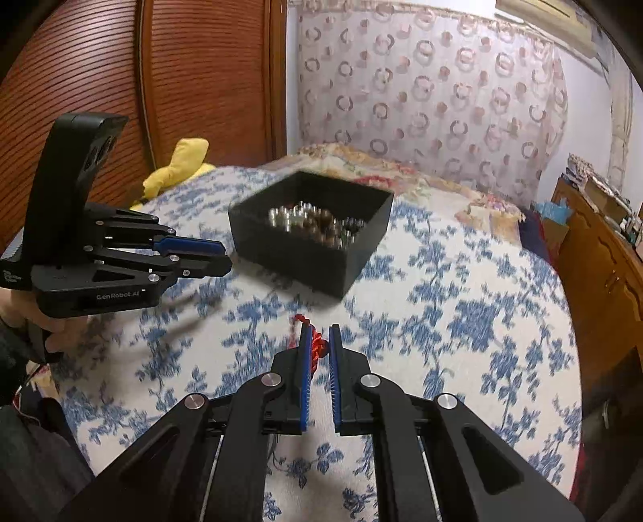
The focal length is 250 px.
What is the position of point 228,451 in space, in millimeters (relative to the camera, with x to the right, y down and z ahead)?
(-23, 46, 47)

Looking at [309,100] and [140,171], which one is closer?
[140,171]

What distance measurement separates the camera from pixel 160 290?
0.119 m

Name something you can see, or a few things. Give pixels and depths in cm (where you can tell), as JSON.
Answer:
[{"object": "yellow soft toy", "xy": [176, 169], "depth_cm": 57.1}, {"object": "red cord bracelet", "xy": [317, 345]}]

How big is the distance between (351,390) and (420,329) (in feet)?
0.454

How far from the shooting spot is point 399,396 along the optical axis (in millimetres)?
69

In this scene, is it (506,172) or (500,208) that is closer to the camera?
(500,208)

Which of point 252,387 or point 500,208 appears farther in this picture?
point 500,208

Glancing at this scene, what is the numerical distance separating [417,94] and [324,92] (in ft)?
2.633

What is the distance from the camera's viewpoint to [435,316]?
203 millimetres

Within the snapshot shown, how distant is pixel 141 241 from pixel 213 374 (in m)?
0.121

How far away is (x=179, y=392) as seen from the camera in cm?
14.6

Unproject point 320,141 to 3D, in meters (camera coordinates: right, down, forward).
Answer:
(0.005, -1.200, 2.087)

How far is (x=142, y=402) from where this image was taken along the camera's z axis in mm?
133

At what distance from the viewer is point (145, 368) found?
156mm

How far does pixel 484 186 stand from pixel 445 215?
3.853 ft

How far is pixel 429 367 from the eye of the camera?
0.167 meters

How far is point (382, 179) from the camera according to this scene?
114.5 centimetres
